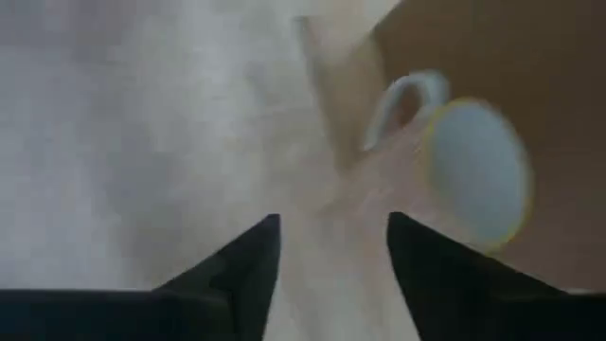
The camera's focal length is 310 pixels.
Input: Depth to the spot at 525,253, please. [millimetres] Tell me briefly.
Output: That's 219 millimeters.
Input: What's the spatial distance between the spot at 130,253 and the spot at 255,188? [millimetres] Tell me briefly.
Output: Somewhere around 90 millimeters.
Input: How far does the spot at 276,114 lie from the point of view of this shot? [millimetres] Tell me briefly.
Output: Depth: 250 millimeters.
